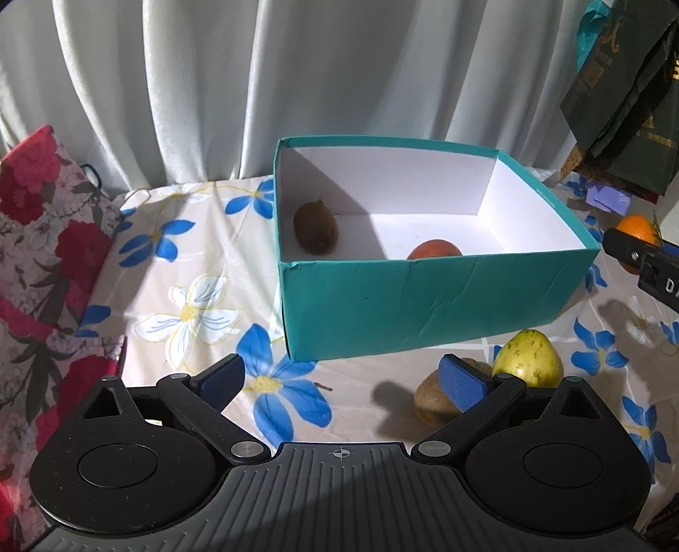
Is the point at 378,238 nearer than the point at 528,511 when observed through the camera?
No

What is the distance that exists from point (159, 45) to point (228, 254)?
29.1cm

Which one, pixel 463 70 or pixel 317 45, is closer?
pixel 317 45

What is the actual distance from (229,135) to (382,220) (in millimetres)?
251

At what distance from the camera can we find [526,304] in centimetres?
24.9

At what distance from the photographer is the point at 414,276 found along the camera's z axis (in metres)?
0.195

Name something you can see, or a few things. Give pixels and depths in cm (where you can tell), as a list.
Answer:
- red apple (434,249)
- red floral bag (38,255)
- blue-flower cloth (191,276): 30.9 cm
- teal box (425,306): 22.0 cm
- yellow-green pear (527,357): 20.3 cm
- brown kiwi (316,228): 33.4 cm

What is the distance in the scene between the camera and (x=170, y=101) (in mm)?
331

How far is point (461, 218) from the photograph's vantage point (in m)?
0.418

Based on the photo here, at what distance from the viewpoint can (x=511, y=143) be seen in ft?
1.669

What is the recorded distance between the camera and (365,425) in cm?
21.8

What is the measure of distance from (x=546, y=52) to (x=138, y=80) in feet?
2.171

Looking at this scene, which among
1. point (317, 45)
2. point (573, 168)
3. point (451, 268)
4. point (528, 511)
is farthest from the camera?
point (573, 168)

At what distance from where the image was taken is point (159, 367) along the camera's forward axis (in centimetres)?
23.4

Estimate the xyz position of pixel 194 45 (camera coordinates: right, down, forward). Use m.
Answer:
(-0.183, -0.296, 0.287)

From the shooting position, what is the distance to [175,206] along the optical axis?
1.317 ft

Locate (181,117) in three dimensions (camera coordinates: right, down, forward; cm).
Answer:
(-21.6, -22.3, 35.4)

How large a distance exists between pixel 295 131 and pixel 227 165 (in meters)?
0.115
